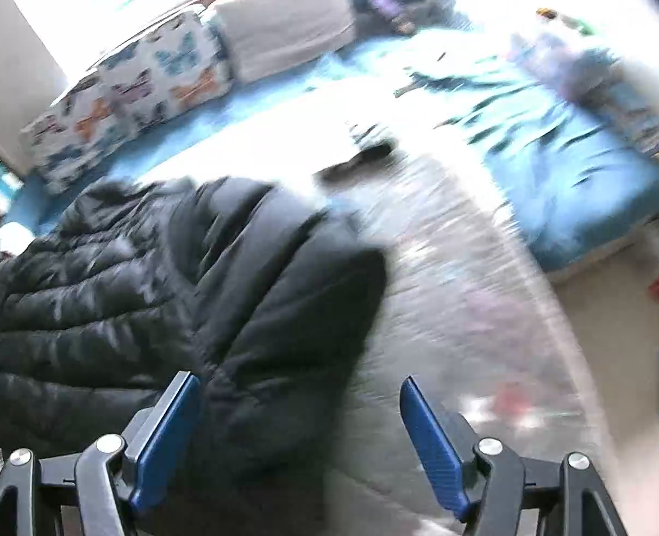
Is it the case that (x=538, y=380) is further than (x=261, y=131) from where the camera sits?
No

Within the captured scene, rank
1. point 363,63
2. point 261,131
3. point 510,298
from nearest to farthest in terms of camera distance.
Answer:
point 510,298 < point 261,131 < point 363,63

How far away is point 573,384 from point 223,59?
184.5 cm

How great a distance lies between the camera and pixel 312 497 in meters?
0.184

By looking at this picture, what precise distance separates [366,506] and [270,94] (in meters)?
1.484

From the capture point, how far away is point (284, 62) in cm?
141.3

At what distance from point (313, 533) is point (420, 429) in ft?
0.511

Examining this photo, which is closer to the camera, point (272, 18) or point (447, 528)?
point (447, 528)

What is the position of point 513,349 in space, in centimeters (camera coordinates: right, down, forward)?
(13.1, 5.5, 20.4)

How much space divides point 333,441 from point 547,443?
15.1 centimetres

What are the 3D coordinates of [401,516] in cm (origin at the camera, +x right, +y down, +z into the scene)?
(5.1, 15.8, 16.7)

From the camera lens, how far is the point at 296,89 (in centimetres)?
125.9

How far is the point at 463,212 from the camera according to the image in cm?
27.1

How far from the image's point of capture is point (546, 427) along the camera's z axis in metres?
0.171

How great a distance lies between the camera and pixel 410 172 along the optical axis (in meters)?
0.311

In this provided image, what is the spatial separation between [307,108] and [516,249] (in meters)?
0.336

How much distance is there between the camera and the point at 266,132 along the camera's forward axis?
0.423 meters

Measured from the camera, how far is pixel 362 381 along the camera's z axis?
0.713 ft

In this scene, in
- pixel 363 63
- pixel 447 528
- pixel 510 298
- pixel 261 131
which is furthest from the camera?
pixel 363 63

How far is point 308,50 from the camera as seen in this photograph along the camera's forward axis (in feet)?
4.513

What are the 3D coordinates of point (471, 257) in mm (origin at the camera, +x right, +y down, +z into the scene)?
(113, -9, 246)

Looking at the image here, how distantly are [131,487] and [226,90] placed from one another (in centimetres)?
180.5
